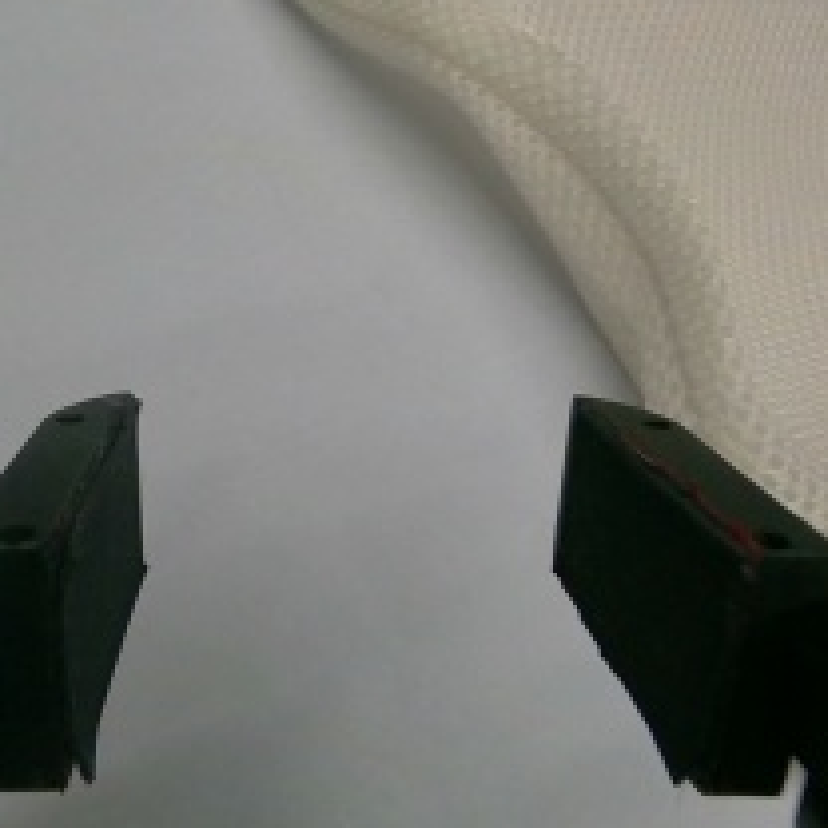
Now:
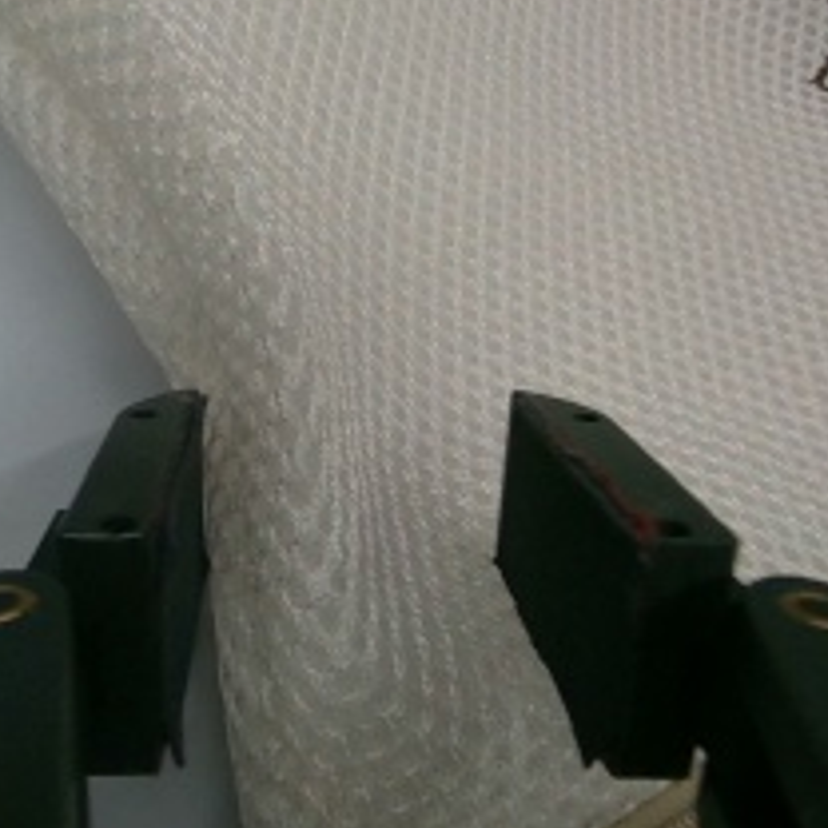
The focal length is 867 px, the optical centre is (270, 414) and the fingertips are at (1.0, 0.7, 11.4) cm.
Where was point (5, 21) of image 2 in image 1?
[491, 86]
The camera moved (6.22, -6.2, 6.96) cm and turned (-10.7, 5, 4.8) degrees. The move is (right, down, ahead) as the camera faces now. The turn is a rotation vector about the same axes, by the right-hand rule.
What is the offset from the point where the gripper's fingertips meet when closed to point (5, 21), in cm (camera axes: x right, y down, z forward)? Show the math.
In image 1: (491, 86)
Lens distortion: small
Without the rotation = (491, 86) rotated by (10.7, -5, -4.8) degrees = (392, -124)
Shift in x = 392 − 5 = 387 px
Pixels from centre = 392 − 270 = 122 px
Depth = (focal length × move right − pixels from centre × move ahead) / shift = (867 × 6.22 − 122 × 6.96) / 387 = (5392.74 − 849.12) / 387 = 4543.62 / 387 = 11.7 cm
Right of the camera = (x − centre x) × depth / focal length = (5 − 270) × 11.7 / 867 = -3.6 cm
Down from the camera = (y − centre y) × depth / focal length = (21 − 414) × 11.7 / 867 = -5.3 cm
Offset = (right, down, depth) − fingertips = (-3.6, -5.3, 11.7) − (1.0, 0.7, 11.4) = (-4.6, -6.0, 0.3) cm
Would closing now pinch that exact spot? no
